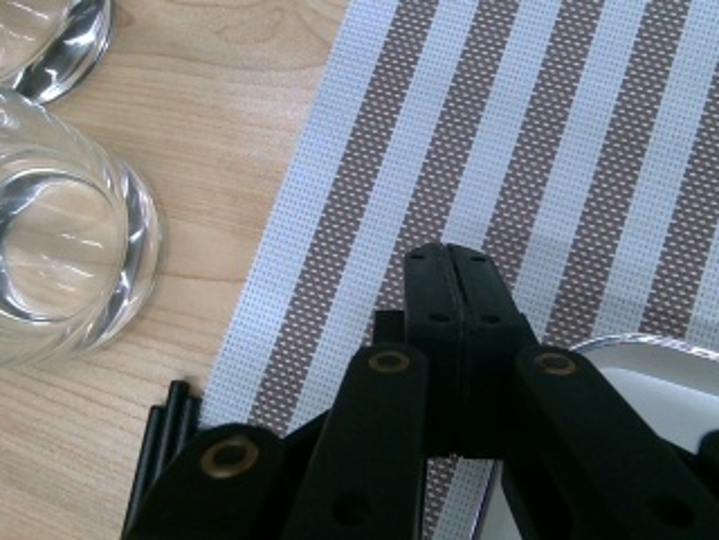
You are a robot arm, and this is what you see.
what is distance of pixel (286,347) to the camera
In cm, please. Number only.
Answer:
13.7
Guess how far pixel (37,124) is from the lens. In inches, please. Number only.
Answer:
4.3
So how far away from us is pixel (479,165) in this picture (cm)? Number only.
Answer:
13.3
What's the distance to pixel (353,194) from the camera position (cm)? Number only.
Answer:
13.8
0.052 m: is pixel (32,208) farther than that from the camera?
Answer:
yes
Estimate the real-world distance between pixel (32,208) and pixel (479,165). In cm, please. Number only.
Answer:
10.6
